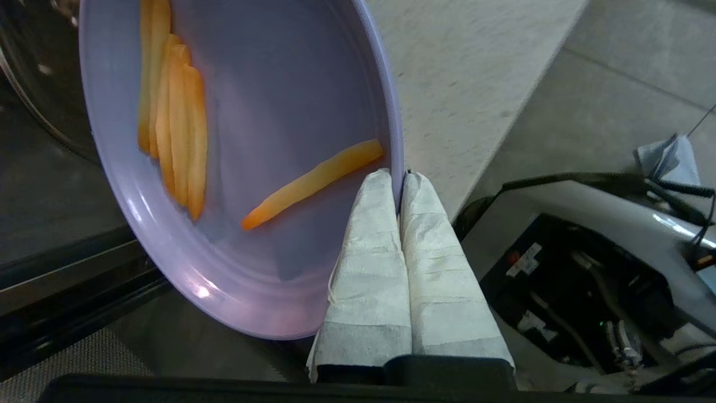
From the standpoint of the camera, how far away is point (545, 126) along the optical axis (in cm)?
108.0

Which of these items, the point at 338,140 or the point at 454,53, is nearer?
the point at 338,140

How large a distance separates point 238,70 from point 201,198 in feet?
0.244

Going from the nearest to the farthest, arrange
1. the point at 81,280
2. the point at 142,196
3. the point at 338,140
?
the point at 338,140
the point at 142,196
the point at 81,280

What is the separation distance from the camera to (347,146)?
15.9 centimetres

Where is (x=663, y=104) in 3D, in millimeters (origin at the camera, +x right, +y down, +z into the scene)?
(819, -263, 963)

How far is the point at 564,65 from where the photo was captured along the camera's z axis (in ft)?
3.345

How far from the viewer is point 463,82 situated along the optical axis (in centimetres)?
25.5

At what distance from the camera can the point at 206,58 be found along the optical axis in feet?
0.592

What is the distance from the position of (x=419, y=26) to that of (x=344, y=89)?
0.453 feet

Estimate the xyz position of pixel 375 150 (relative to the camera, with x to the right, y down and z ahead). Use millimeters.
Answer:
(6, -21, 146)

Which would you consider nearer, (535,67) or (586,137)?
(535,67)

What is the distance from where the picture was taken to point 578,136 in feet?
3.458

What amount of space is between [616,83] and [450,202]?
101.6 cm

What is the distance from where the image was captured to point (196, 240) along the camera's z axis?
8.30 inches

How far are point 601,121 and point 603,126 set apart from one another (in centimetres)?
1.6

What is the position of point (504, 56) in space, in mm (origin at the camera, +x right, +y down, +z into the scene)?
(97, -97, 239)

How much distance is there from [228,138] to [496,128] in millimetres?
178

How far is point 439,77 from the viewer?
260 millimetres

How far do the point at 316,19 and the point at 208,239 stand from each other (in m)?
0.135

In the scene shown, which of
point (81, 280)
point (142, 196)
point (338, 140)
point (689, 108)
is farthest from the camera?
point (689, 108)

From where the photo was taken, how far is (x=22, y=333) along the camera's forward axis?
25.9 cm
